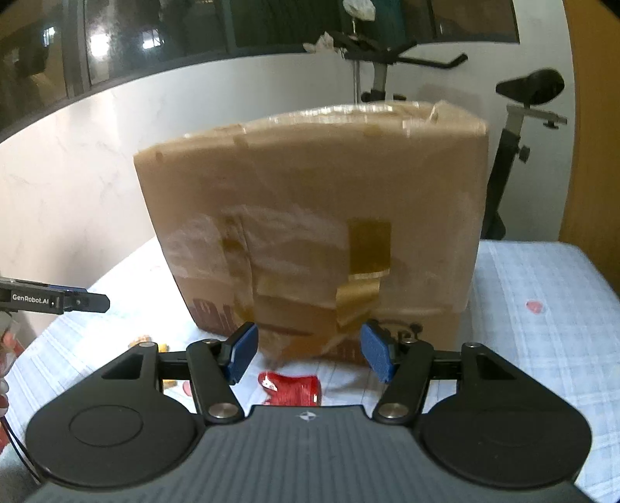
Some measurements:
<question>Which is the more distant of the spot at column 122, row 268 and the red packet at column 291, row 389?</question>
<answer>the spot at column 122, row 268</answer>
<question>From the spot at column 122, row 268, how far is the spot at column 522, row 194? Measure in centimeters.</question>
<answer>135.5 cm</answer>
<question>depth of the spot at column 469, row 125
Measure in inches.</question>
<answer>5.0 in</answer>
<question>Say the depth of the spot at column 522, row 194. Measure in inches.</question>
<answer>36.3 in</answer>
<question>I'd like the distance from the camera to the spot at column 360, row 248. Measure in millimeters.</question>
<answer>190 mm</answer>
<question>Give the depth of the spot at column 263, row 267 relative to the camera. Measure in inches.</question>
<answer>9.1 in</answer>
